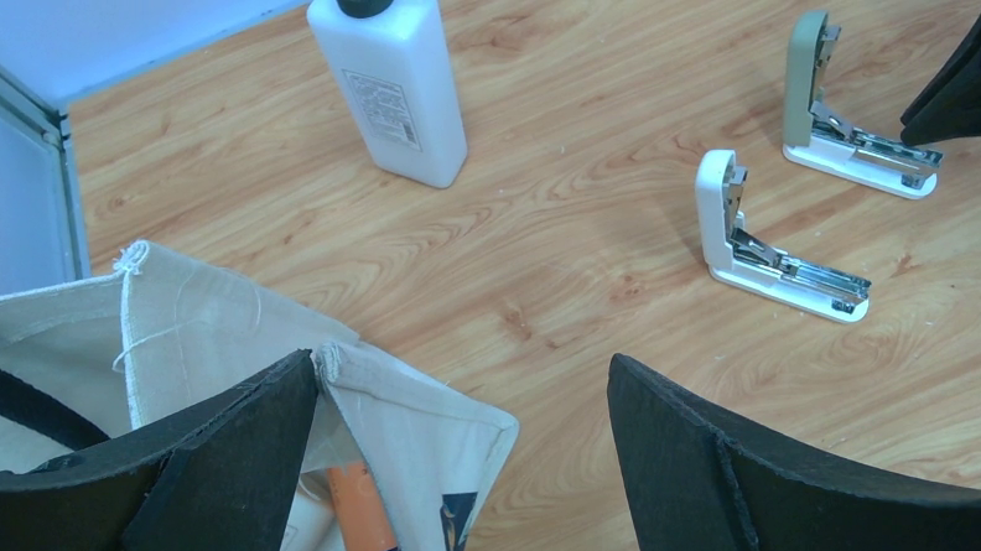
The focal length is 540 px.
Operator: How far is the orange tube at pixel (358, 502) from my fingertips (centimetres)?
Robot: 21.7 cm
